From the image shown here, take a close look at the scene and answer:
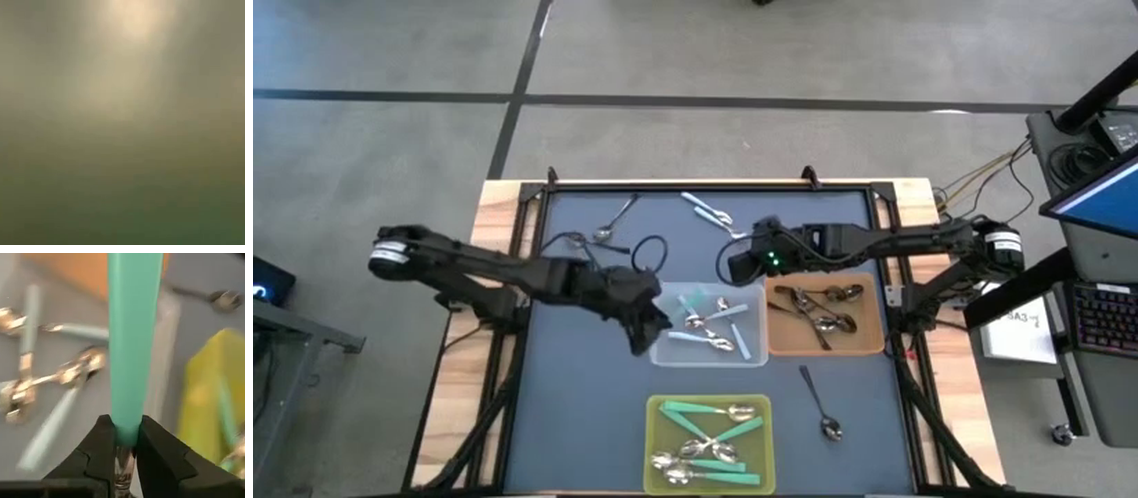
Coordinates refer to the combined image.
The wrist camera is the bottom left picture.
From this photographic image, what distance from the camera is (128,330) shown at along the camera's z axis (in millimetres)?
73

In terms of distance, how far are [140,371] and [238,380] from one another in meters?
0.351

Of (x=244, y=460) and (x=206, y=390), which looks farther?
(x=244, y=460)

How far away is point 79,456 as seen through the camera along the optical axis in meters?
0.068

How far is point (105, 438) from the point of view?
0.081 metres

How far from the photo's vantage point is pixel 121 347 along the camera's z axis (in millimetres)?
76

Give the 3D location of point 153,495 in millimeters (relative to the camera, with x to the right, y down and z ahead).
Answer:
(9, 37, 80)

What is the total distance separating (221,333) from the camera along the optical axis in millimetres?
318

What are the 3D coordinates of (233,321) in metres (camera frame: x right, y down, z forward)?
(0.185, -0.090, 0.455)

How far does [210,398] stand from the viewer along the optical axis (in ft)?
0.910

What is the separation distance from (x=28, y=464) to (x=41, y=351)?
114mm

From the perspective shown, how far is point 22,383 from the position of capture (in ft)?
0.792

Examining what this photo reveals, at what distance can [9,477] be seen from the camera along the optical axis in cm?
21.3

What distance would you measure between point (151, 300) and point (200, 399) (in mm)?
244

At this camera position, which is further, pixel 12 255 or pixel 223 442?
pixel 223 442

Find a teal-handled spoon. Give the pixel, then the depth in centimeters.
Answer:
(135,330), 7.3 centimeters

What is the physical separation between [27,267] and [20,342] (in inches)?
3.89
